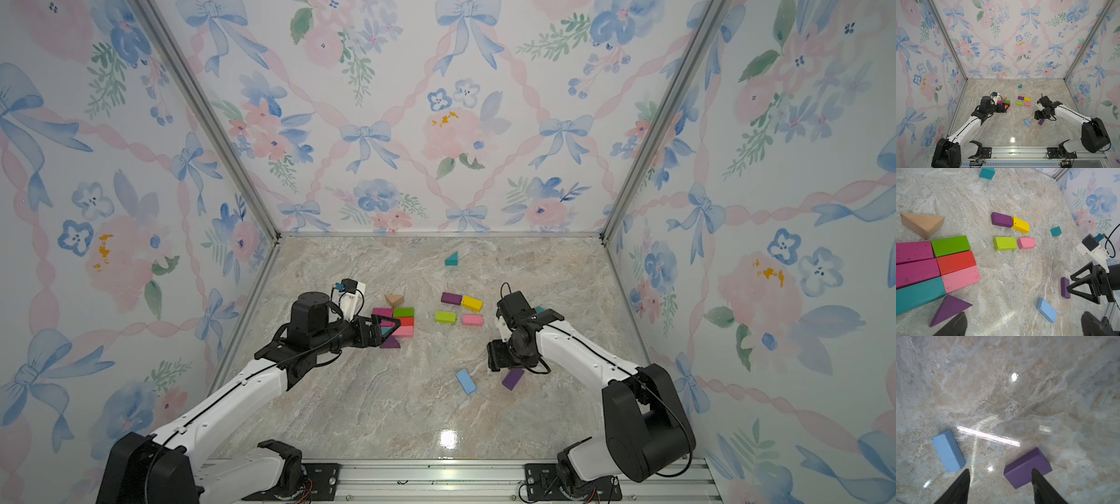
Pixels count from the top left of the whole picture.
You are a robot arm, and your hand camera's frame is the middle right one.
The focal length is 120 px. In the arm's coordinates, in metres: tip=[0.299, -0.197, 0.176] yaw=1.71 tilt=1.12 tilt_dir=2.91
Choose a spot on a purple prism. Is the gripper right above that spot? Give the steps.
Purple prism: at (948, 310)
Where the gripper would land: (967, 319)
Offset right in the picture ~ -0.036 m
Offset up in the picture ~ 0.010 m
Picture right, in the arm's axes = (cos(yaw), sin(yaw)) = (cos(1.71), sin(1.71)) = (-0.139, 0.990)
Picture up, in the arm's axes = (-sin(yaw), cos(yaw)) = (-0.990, -0.139)
Move = offset right * picture right + offset up * picture up = -0.036 * (-0.139, 0.990) + 0.010 * (-0.990, -0.139) = (-0.005, -0.037) m
Goal = tip + move = (0.299, -0.197) + (-0.005, -0.037) = (0.294, -0.234) m
Distance to move = sqrt((-0.005)**2 + (-0.037)**2) = 0.037 m
Lined up (within 0.02 m)? 0.037 >= 0.02, so no
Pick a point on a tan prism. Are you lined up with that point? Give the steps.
Tan prism: at (923, 224)
Where the gripper would land: (967, 319)
Offset right in the picture ~ -0.104 m
Offset up in the picture ~ 0.123 m
Picture right, in the arm's axes = (cos(yaw), sin(yaw)) = (cos(1.71), sin(1.71)) = (-0.139, 0.990)
Picture up, in the arm's axes = (-sin(yaw), cos(yaw)) = (-0.990, -0.139)
Move = offset right * picture right + offset up * picture up = -0.104 * (-0.139, 0.990) + 0.123 * (-0.990, -0.139) = (-0.107, -0.120) m
Goal = tip + move = (0.299, -0.197) + (-0.107, -0.120) = (0.192, -0.317) m
Distance to move = sqrt((-0.107)**2 + (-0.120)**2) = 0.161 m
Lined up (within 0.02 m)? 0.161 >= 0.02, so no
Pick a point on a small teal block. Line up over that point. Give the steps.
Small teal block: at (1056, 231)
Where the gripper would land: (967, 319)
Offset right in the picture ~ 0.272 m
Offset up in the picture ~ 0.294 m
Picture right, in the arm's axes = (cos(yaw), sin(yaw)) = (cos(1.71), sin(1.71)) = (-0.139, 0.990)
Picture up, in the arm's axes = (-sin(yaw), cos(yaw)) = (-0.990, -0.139)
Move = offset right * picture right + offset up * picture up = 0.272 * (-0.139, 0.990) + 0.294 * (-0.990, -0.139) = (-0.329, 0.228) m
Goal = tip + move = (0.299, -0.197) + (-0.329, 0.228) = (-0.030, 0.031) m
Distance to move = sqrt((-0.329)**2 + 0.228**2) = 0.400 m
Lined up before moving (within 0.02 m)? 0.400 >= 0.02, so no
